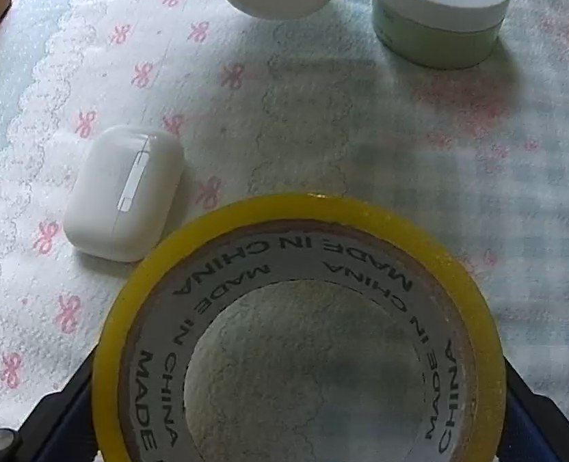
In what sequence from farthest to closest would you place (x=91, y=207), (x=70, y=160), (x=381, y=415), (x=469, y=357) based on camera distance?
1. (x=70, y=160)
2. (x=91, y=207)
3. (x=381, y=415)
4. (x=469, y=357)

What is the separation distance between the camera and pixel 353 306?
5.62 inches

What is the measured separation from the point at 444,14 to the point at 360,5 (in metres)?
0.060

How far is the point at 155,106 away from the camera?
0.183m

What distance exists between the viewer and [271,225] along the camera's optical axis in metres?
0.100

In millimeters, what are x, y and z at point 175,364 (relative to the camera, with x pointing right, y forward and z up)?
(-29, 104, -35)

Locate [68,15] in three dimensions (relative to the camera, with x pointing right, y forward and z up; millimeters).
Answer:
(-137, 215, 137)

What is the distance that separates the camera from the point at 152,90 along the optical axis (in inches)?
7.36

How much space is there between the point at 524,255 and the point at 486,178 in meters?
0.036

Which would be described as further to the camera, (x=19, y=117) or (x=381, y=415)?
(x=19, y=117)

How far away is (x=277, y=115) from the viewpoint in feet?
0.579

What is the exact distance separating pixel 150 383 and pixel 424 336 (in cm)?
7.0

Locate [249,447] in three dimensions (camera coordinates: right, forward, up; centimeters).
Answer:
(-1.2, 12.7, -7.3)

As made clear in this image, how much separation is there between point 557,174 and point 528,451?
0.130 m

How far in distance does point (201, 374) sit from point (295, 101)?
119mm

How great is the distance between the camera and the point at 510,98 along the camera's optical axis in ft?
0.564

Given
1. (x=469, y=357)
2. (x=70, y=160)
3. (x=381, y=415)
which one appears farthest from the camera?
(x=70, y=160)

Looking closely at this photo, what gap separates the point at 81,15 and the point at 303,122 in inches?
6.49

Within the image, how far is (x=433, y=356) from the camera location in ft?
0.325

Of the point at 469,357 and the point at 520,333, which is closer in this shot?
the point at 469,357

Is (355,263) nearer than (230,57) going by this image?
Yes

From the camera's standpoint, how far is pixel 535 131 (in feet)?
0.540

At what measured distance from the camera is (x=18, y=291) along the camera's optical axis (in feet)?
0.502
